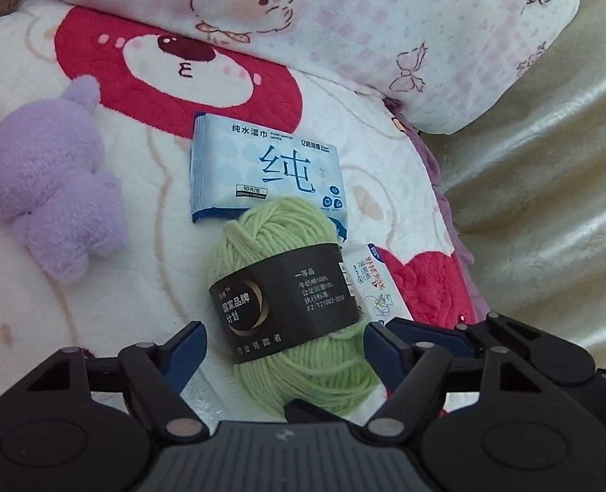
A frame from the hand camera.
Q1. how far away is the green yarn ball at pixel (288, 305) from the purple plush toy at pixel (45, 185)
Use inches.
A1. 5.0

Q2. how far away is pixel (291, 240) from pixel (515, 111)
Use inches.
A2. 24.0

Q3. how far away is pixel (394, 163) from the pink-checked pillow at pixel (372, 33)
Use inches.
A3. 5.6

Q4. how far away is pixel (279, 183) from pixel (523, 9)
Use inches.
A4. 15.5

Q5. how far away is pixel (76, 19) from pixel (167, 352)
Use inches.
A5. 10.6

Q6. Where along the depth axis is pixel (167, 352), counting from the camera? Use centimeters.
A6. 10.2

